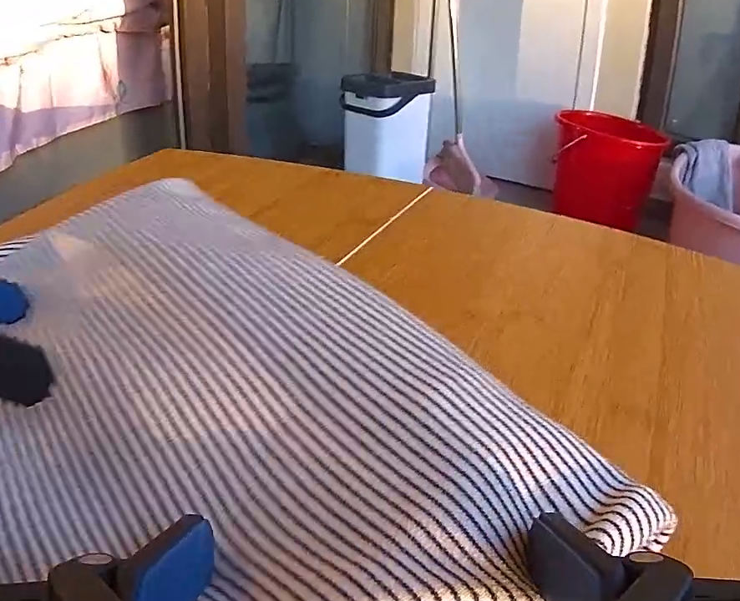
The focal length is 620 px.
A string stretched from the spot at (x=732, y=360) to the spot at (x=542, y=253) would measure 0.14m.
Of the spot at (x=610, y=138) and the spot at (x=732, y=360), the shallower in depth is the spot at (x=732, y=360).
The distance from the camera to the spot at (x=644, y=143) is 1.55m.
